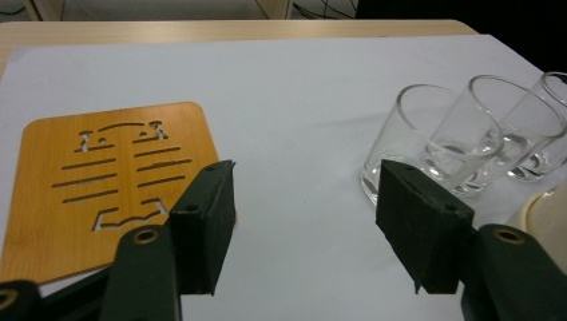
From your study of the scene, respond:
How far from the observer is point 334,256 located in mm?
209

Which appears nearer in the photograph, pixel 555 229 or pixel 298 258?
pixel 555 229

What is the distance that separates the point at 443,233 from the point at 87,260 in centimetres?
19.6

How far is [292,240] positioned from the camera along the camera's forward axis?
21.1cm

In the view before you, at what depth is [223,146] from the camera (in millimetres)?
257

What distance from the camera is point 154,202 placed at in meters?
0.21

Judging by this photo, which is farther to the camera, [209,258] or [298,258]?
[298,258]

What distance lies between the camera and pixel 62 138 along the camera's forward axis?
0.23m

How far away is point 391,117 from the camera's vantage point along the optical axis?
0.670ft

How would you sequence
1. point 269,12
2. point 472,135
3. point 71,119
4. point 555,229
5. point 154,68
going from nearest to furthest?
point 555,229
point 472,135
point 71,119
point 154,68
point 269,12

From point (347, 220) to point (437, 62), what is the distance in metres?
0.34

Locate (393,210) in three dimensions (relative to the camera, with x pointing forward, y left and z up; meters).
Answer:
(0.089, -0.034, -0.015)

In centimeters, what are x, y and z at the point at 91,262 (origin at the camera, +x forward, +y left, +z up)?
(17.6, 11.7, -6.2)

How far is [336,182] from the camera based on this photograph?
9.93 inches

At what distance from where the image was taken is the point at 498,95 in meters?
0.25

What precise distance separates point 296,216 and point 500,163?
0.17 m

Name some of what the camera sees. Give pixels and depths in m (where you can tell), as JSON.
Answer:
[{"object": "glass", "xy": [420, 143]}, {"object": "coaster", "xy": [100, 175], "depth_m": 0.215}]
